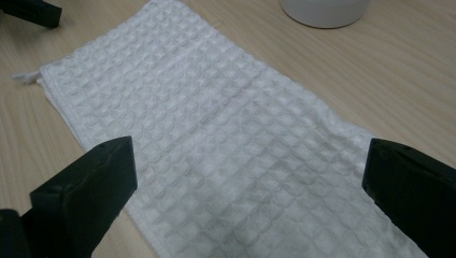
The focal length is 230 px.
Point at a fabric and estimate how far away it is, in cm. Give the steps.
Location: (251, 156)
Edges: (138, 227), (320, 101)
Span in pixels = √((320 - 138)² + (227 - 101)²) = 221 px
Physical span ≈ 15.2 cm
Depth = focal length · physical span / span in pixels = 230 · 15.2 / 221 = 15.8 cm
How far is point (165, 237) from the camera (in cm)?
14.4
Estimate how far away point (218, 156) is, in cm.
16.5
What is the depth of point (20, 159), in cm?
17.0
